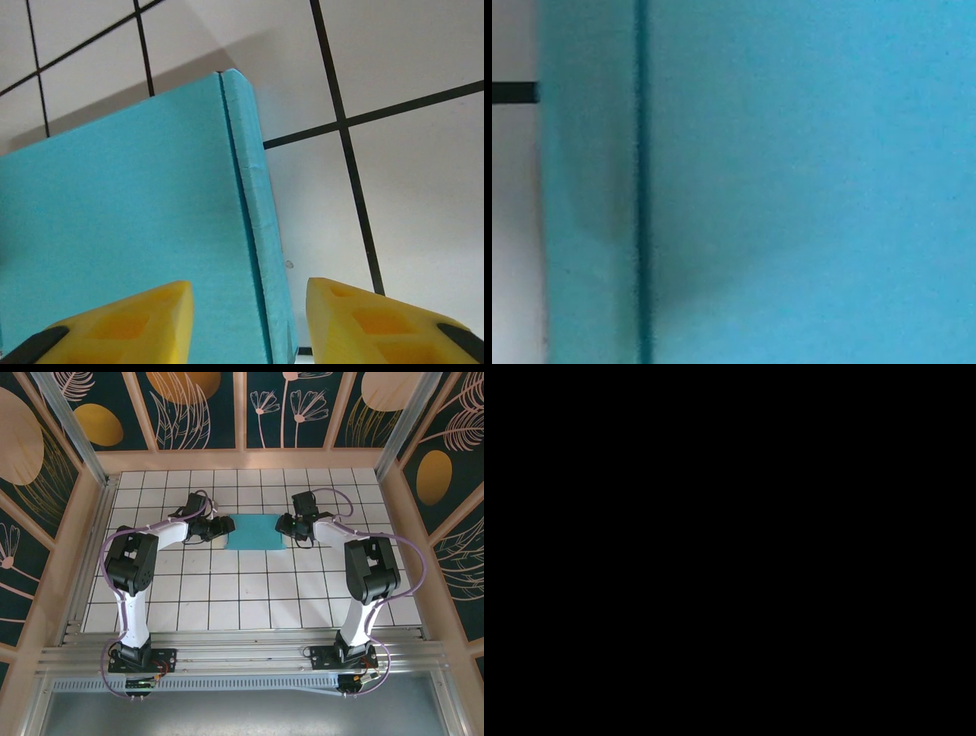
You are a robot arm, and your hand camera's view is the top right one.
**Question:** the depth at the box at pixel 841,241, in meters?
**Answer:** Estimated at 0.135 m.

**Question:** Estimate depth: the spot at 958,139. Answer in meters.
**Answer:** Approximately 0.163 m.

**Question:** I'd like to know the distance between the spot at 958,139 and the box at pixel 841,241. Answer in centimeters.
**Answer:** The distance is about 4.7 cm.

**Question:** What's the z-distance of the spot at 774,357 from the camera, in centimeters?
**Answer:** About 12.4 cm.

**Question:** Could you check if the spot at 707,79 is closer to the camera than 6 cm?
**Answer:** No

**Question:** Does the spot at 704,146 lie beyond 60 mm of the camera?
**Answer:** Yes

